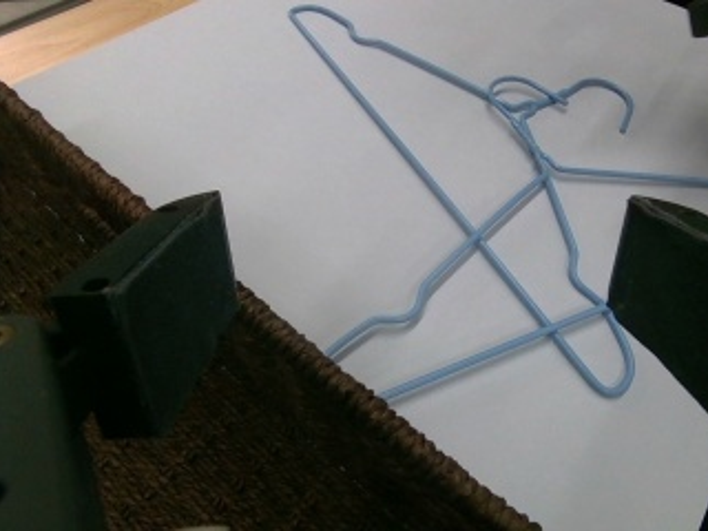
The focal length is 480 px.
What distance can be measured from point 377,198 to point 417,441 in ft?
0.70

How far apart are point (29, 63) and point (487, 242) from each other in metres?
0.39

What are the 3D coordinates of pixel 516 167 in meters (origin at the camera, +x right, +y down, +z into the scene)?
(0.113, -0.068, 0.322)

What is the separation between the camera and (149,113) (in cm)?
34.6

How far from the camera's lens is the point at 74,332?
0.07 meters

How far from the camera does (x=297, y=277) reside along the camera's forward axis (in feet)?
0.89

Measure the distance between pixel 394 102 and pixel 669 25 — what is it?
0.29m

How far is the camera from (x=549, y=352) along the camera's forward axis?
24.7cm

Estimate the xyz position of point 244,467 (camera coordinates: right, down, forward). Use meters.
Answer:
(-0.047, 0.088, 0.213)

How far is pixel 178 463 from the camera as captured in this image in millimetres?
214

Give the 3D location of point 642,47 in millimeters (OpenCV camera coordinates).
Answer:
(256, -194, 401)

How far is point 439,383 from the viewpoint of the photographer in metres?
0.24

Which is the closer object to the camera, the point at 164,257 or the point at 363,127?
the point at 164,257

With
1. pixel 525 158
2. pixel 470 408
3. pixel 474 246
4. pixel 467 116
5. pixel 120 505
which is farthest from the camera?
pixel 467 116

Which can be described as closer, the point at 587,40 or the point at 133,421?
the point at 133,421

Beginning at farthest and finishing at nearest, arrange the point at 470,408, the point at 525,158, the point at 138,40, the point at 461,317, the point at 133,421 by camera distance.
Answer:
1. the point at 138,40
2. the point at 525,158
3. the point at 461,317
4. the point at 470,408
5. the point at 133,421

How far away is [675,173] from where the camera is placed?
12.67 inches

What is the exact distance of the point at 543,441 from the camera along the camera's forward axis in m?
0.22

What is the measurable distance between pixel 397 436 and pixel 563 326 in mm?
178

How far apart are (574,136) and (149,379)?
0.35 m

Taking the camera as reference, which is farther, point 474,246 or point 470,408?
point 474,246

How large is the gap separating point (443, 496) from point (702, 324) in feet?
0.23

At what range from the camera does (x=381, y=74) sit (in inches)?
14.77
